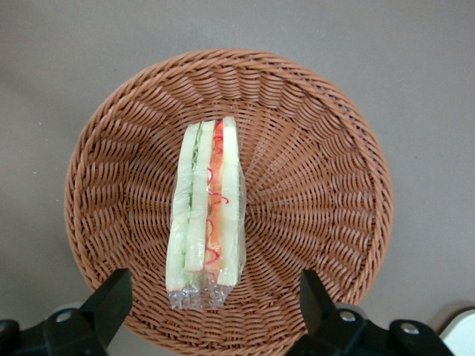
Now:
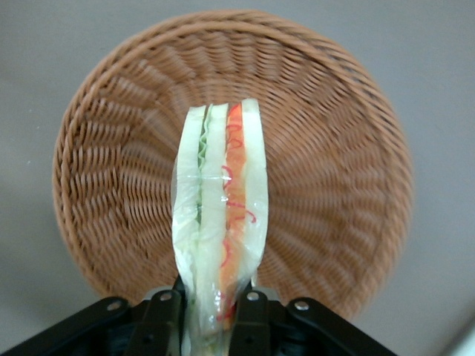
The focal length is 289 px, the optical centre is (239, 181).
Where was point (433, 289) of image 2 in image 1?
[406, 298]
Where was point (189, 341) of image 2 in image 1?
moved
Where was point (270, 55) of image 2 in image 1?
[274, 89]
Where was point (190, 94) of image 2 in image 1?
[197, 117]
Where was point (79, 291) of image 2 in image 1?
[77, 300]
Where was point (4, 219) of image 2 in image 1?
[3, 228]
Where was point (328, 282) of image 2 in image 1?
hidden
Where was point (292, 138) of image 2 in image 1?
[288, 161]
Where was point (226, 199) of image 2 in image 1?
moved
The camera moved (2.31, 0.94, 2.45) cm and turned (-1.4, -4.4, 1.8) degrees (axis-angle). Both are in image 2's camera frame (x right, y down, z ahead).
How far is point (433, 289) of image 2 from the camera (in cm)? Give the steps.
Match in image 1: (406, 298)
Lens distortion: small
Without the rotation = (406, 298) rotated by (1.4, 4.4, -1.8) degrees = (439, 290)
Shift in x = 439 − 433 = 6 px, too small to triangulate
Estimated depth ≈ 29.9 cm
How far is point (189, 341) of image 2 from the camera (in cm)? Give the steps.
Match in image 1: it moved, so can't triangulate
Estimated depth ≈ 12.3 cm
